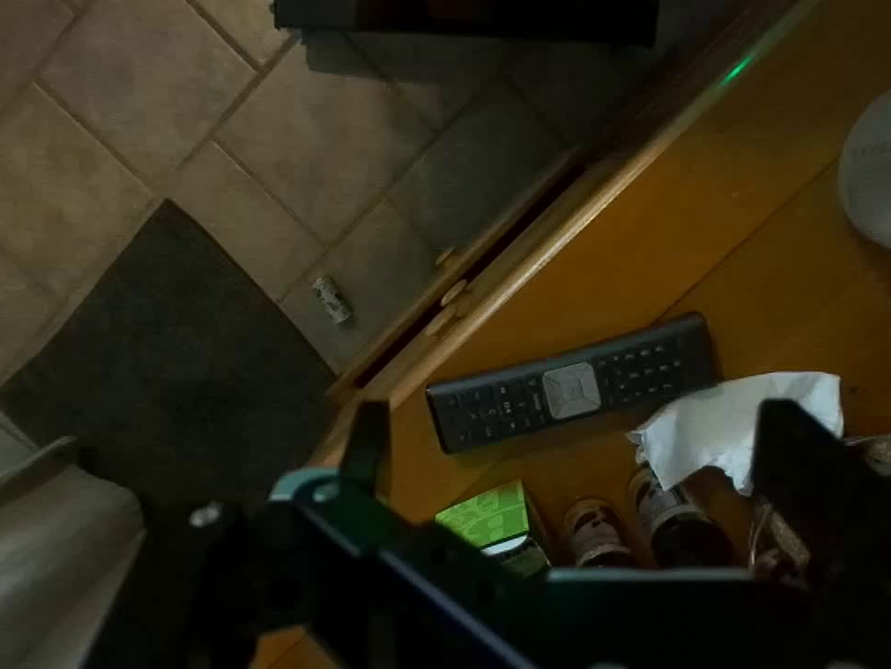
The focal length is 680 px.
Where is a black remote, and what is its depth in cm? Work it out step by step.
Position in the image: (573, 385)
Edges: (435, 425), (712, 350)
Span in the image = √((712 - 435)² + (425 - 350)²) = 287 px
Actual span ≈ 18.9 cm
Depth = focal length × actual span / span in the image = 680 × 18.9 / 287 = 44.8 cm
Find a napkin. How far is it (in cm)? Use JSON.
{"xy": [703, 428], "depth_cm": 46.4}
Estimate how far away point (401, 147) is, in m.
1.231
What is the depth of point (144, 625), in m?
0.085
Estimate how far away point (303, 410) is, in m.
1.385
